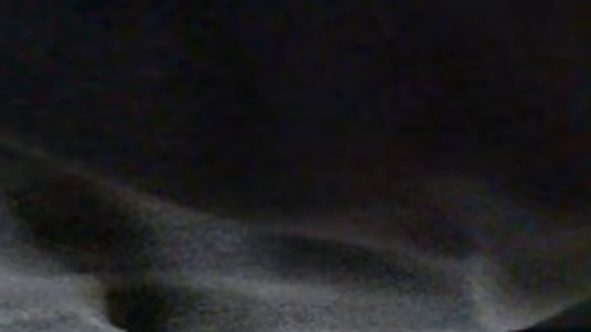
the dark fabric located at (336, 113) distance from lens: 7 centimeters.
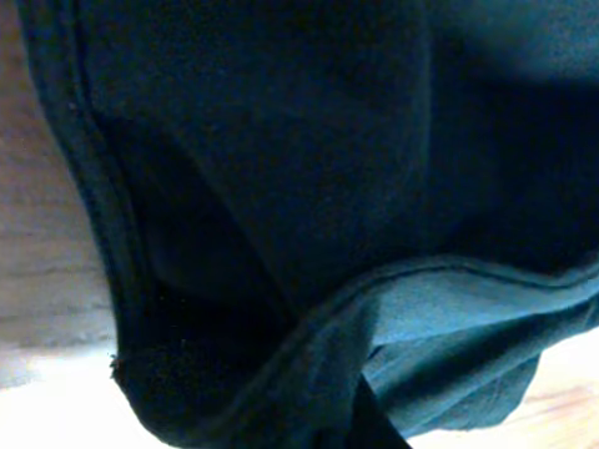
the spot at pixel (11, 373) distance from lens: 7 centimeters.
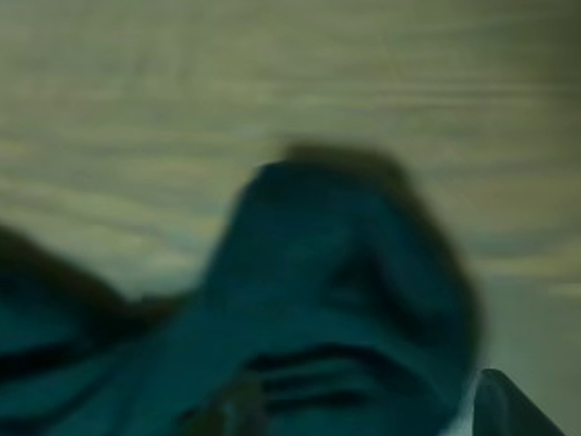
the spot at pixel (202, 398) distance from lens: 27 centimeters.
